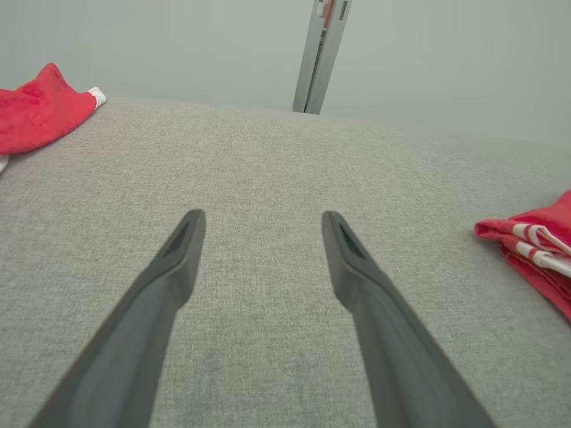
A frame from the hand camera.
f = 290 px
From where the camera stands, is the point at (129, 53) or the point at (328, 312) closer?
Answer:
The point at (328, 312)
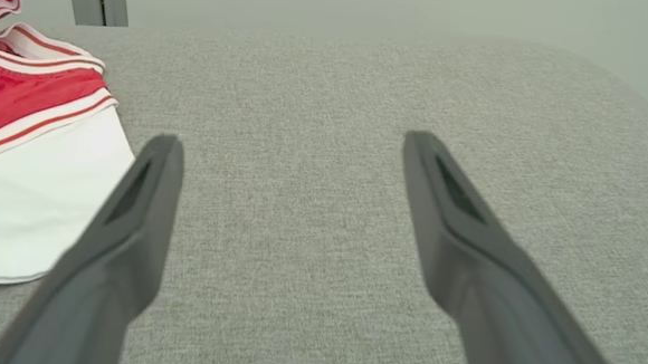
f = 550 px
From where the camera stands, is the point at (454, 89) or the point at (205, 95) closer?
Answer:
The point at (205, 95)
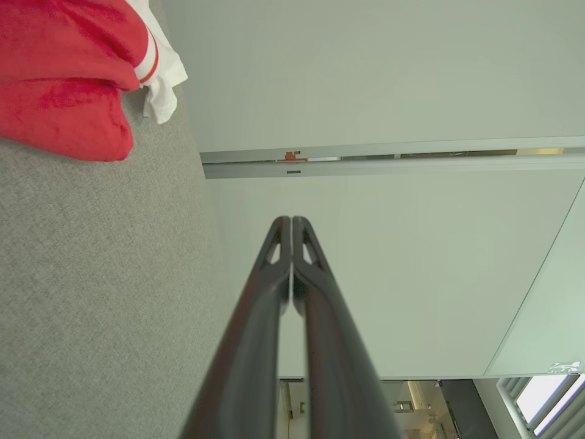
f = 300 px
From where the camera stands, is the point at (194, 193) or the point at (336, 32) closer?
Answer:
The point at (194, 193)
